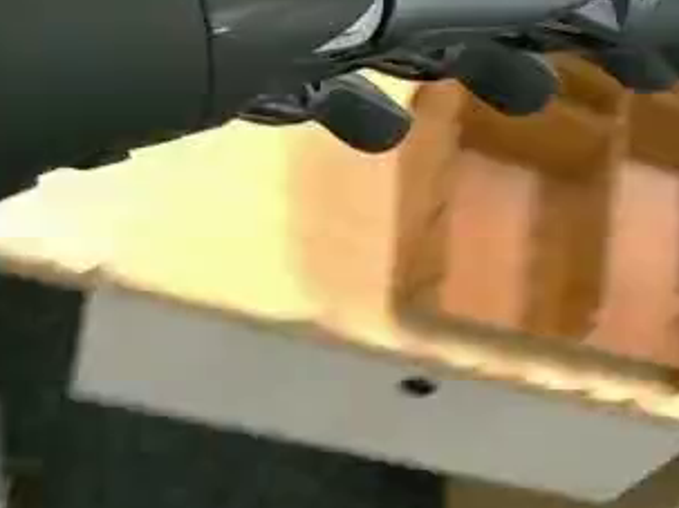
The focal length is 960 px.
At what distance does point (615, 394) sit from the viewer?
1.779ft

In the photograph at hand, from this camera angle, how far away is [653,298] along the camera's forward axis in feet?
1.844

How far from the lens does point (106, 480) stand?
108.7 centimetres

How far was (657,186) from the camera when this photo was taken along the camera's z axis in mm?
588

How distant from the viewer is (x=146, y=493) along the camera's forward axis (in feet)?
3.575

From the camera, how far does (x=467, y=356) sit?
524 mm

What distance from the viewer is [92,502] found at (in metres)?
1.066

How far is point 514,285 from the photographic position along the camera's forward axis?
543 millimetres
